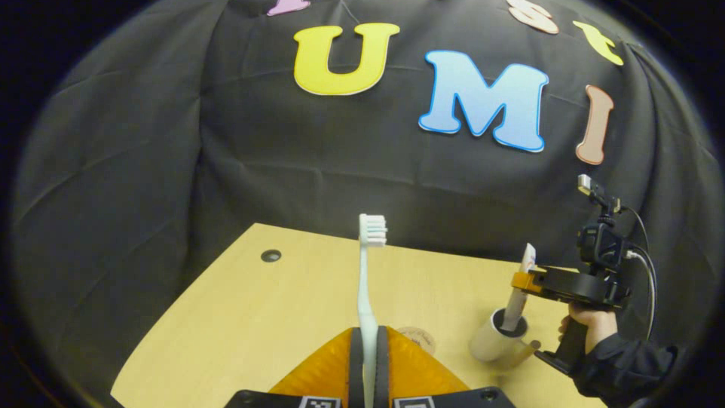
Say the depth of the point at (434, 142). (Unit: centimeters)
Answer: Roughly 70 centimeters
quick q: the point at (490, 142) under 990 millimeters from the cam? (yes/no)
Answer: Yes
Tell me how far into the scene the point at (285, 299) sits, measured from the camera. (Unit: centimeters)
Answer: Roughly 45 centimeters
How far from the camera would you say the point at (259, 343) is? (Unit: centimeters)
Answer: Roughly 33 centimeters
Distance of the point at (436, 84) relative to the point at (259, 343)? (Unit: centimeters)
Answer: Roughly 89 centimeters
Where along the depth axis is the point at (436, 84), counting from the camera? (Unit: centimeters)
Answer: Roughly 64 centimeters
